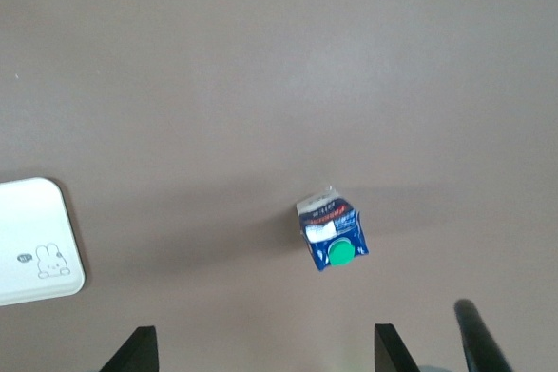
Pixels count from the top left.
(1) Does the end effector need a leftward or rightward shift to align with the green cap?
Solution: Right.
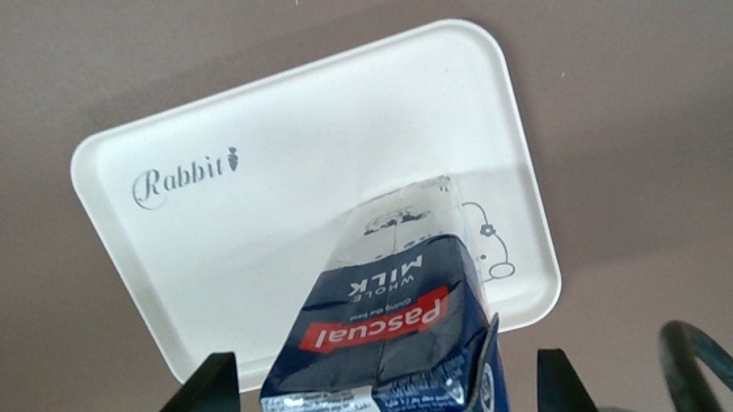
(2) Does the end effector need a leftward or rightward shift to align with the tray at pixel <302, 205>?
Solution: Left.
